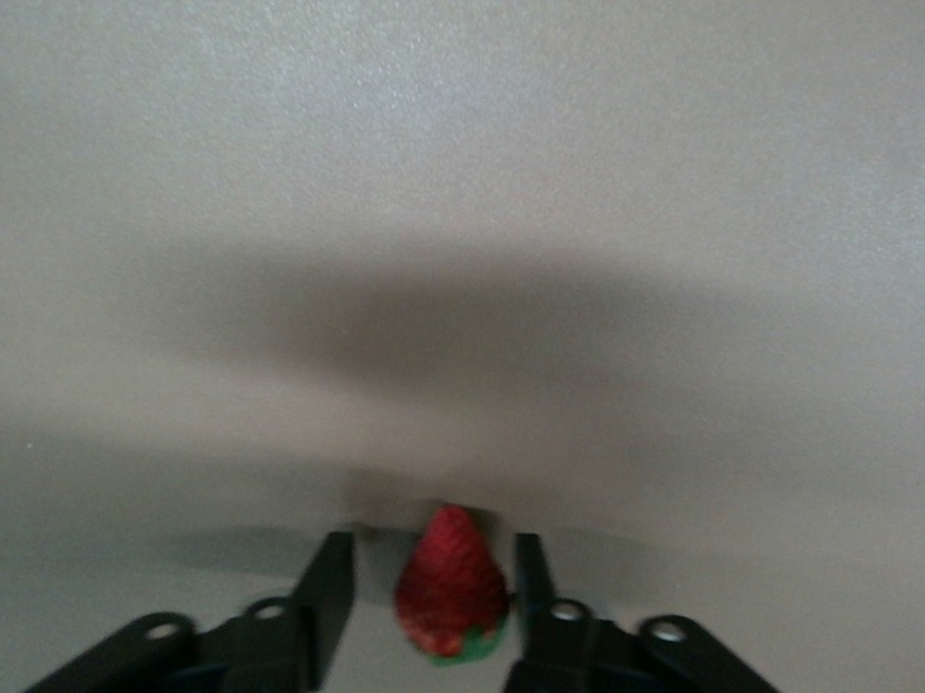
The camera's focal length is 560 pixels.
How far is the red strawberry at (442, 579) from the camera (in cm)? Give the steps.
Actual size ≈ 3.3 cm
Edges: (422, 536), (478, 657)
Size in the image = √((478 − 422)² + (657 − 536)²) = 133 px
Depth = focal length × actual size ÷ size in the image = 560 × 3.3 ÷ 133 = 13.9 cm
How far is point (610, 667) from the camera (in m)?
0.105
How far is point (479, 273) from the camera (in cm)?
14.0
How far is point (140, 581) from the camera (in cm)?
15.8
